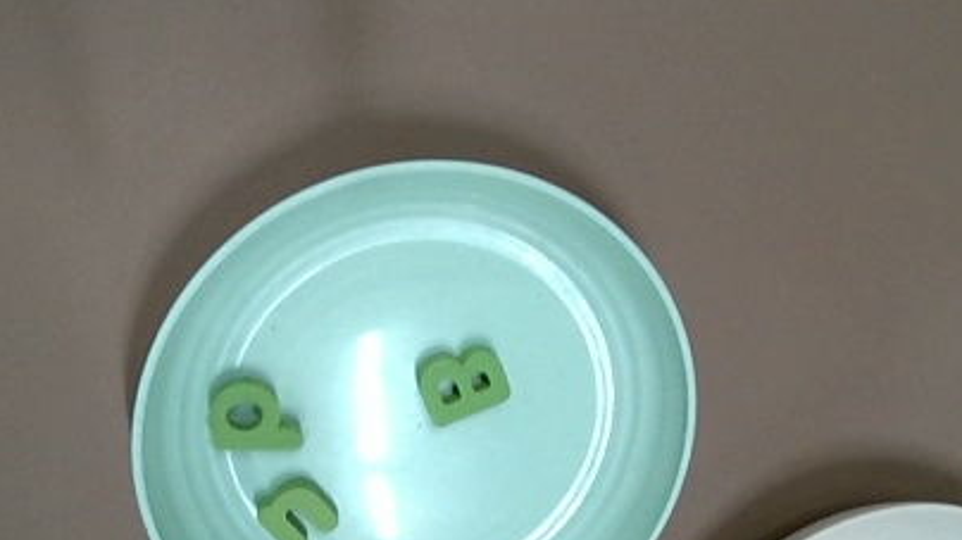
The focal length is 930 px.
Input: need width of the small green letter near column 460, row 386
A) 0.008m
B) 0.029m
C) 0.019m
D) 0.012m
Output: B
Input: How far into the scene is the small green letter near column 460, row 386, counting from the camera?
A) 0.326m
B) 0.162m
C) 0.658m
Output: A
